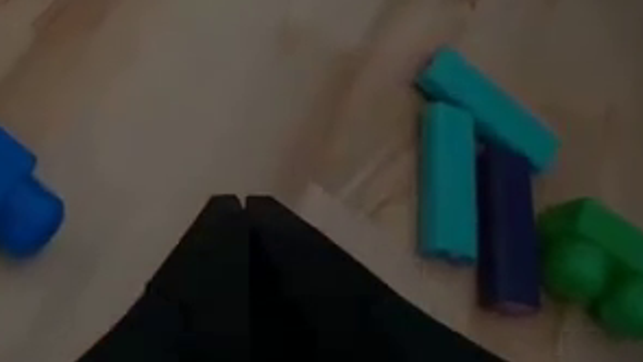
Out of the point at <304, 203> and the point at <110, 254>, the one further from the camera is the point at <304, 203>.
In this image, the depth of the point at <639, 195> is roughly forty-three centimetres.
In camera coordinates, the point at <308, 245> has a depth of nine centimetres.
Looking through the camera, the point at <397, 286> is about thirty-three centimetres away.
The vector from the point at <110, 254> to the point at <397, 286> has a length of thirteen centimetres.
